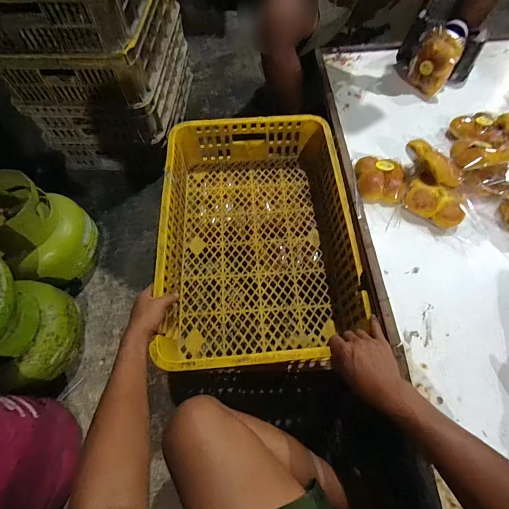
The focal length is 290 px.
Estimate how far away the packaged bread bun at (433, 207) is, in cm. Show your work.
Edges: (407, 187), (464, 218)
Real span ≈ 13.7 cm
Span in pixels = √((464 - 407)² + (218 - 187)²) = 65 px
Depth = focal length · real span / span in pixels = 290 · 13.7 / 65 = 61.1 cm
